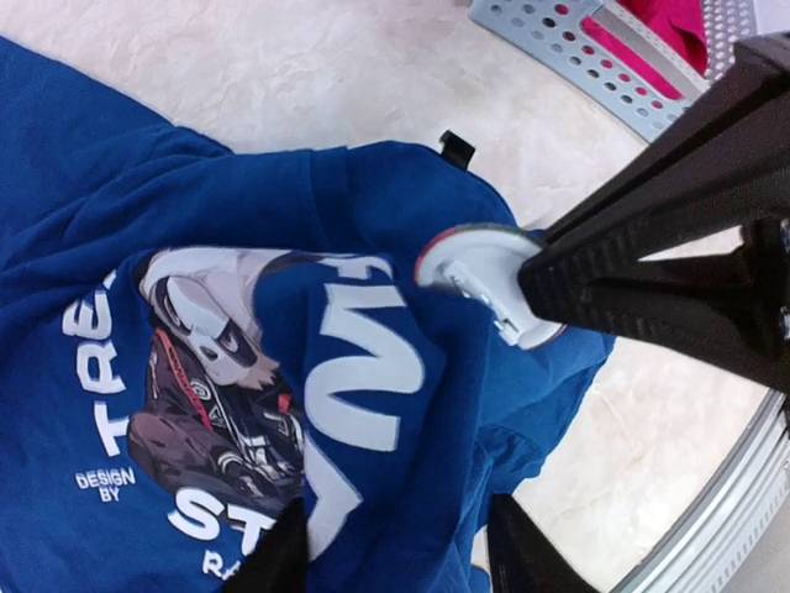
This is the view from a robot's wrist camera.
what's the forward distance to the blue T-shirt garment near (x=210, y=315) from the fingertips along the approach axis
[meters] 0.057
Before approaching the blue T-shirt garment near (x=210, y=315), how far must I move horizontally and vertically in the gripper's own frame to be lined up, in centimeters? 6.1 left, 2.3 up
